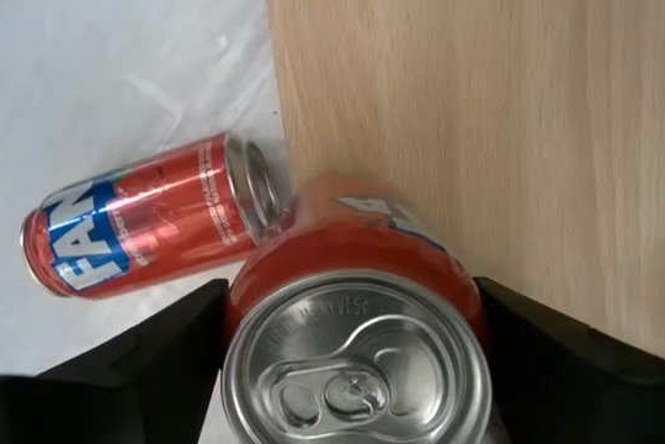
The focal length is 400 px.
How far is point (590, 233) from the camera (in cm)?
19.2
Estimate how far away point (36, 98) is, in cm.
23.4
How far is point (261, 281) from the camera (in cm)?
8.2
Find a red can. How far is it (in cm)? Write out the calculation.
Position in the image: (166, 217)
Edges: (27, 263), (272, 182)
Apparent size = √((272 - 27)² + (263 - 182)²) = 258 px
Actual size ≈ 12.6 cm
Distance from the camera = focal length · actual size / apparent size = 400 · 12.6 / 258 = 19.5 cm
